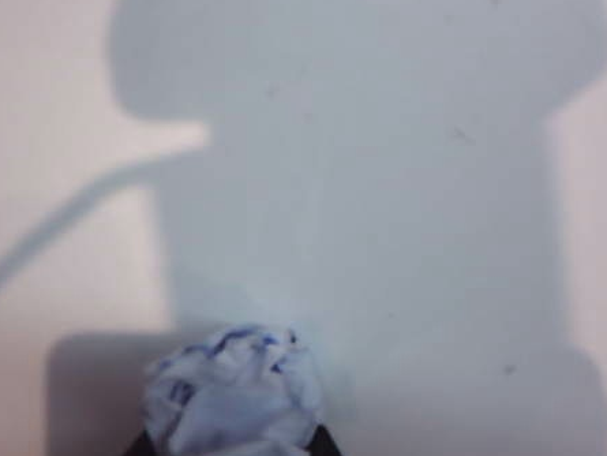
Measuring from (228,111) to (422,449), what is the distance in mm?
70

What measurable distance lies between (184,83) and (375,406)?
6.6 cm

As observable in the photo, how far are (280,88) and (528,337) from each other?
0.062 m

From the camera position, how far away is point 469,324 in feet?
0.362

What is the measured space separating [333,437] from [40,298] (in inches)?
2.31

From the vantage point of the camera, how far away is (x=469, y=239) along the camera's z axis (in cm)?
10.8

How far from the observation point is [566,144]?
105mm

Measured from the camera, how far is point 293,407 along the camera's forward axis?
100 mm

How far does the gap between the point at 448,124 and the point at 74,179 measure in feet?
0.216

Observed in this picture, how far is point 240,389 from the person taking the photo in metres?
0.096

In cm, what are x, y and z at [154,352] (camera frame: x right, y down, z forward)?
(-2.7, 2.3, 11.3)

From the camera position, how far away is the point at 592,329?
110 mm

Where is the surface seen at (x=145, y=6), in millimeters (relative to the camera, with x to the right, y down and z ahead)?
(-27, -38, 104)

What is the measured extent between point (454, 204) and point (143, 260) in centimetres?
5.6

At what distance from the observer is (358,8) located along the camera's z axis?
103mm

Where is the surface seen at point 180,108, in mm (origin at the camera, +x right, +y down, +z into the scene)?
(-21, -21, 107)

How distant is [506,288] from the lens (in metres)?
0.109

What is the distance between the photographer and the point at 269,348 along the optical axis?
102 millimetres
